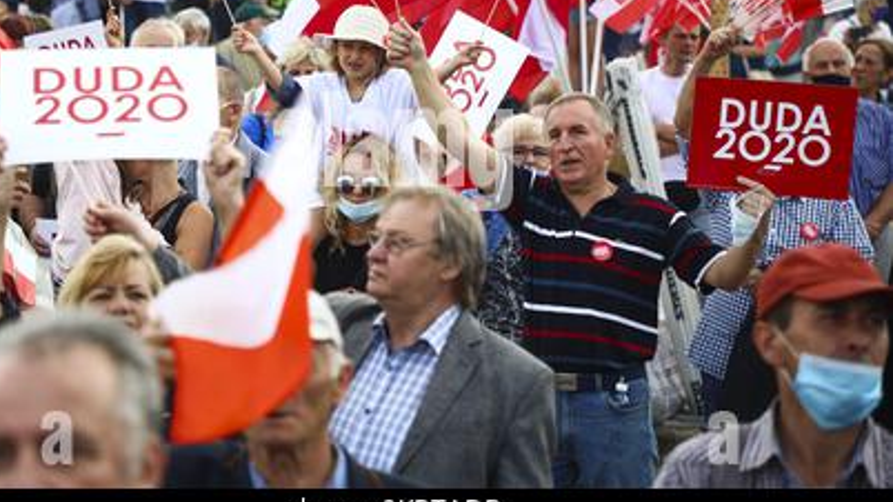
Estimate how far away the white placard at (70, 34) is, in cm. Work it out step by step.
Edge pixels: (23, 40), (105, 35)
Real size ≈ 35.6 cm
Size in the image = √((105 - 23)² + (40 - 35)²) = 82 px
Focal length ≈ 2320 px
Distance from the camera = focal length · real size / size in the image = 2320 · 35.6 / 82 = 1007.2 cm
